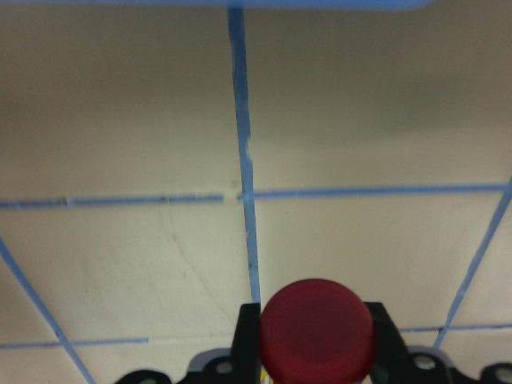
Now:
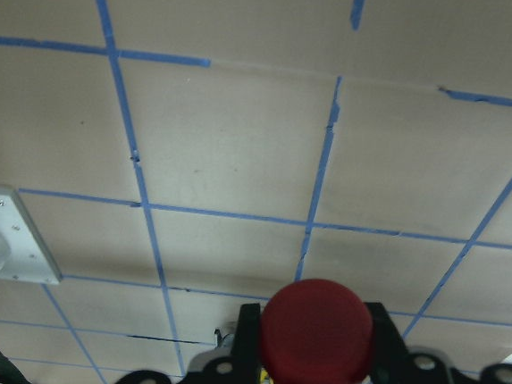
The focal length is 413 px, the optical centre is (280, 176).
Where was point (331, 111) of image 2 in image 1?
hidden
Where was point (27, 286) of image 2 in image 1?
out of view
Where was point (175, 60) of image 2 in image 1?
[119, 343]
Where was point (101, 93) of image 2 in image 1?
[61, 366]
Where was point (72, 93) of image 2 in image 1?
[37, 368]
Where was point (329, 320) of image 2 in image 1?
moved
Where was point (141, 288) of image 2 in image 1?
out of view
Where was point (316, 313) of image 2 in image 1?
moved
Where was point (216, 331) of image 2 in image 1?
out of view
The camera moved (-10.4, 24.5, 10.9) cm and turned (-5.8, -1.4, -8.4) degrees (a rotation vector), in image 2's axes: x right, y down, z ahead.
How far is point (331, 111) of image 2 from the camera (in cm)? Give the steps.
Same point in image 1: hidden, so can't triangulate
Depth by eye ≈ 46.0 cm
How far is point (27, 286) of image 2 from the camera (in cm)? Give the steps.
Same point in image 1: out of view, so can't triangulate
Depth by eye ≈ 80.5 cm
